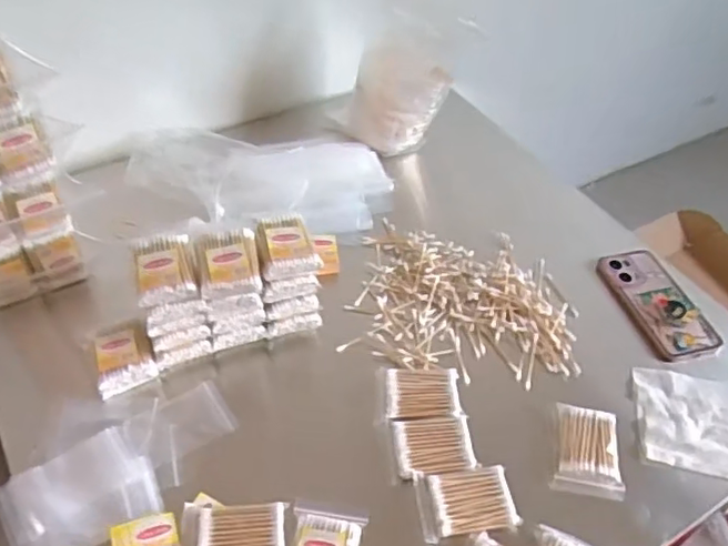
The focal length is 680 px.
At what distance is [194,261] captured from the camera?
66.8 cm

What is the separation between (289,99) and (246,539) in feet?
2.10

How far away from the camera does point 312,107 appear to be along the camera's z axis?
103.2 centimetres

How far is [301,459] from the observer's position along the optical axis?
74.1cm

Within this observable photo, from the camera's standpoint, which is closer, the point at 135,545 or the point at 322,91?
the point at 135,545

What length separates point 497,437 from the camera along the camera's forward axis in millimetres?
676

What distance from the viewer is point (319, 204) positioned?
0.88 metres

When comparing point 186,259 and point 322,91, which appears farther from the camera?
point 322,91

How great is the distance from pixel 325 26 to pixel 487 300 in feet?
1.58

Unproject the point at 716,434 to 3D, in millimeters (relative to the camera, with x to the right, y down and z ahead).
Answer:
(360, 165, 694)

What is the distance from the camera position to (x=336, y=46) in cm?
101.8

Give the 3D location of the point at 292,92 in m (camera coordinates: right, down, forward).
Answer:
(-0.105, -0.265, 1.000)

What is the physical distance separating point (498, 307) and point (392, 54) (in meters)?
0.38

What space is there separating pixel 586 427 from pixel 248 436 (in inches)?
14.29

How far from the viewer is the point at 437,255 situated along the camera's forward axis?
0.84 m

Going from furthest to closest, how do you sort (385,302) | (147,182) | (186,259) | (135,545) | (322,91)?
(322,91), (147,182), (385,302), (186,259), (135,545)

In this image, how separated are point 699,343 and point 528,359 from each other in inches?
7.87

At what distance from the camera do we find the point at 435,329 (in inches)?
30.08

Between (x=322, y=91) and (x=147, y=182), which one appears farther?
(x=322, y=91)

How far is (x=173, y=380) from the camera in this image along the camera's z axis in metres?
0.73

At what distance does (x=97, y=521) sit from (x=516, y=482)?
1.263 feet

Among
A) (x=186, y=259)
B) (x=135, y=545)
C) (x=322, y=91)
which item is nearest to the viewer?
(x=135, y=545)

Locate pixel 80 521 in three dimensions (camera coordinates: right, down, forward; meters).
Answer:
(-0.251, 0.220, 0.603)
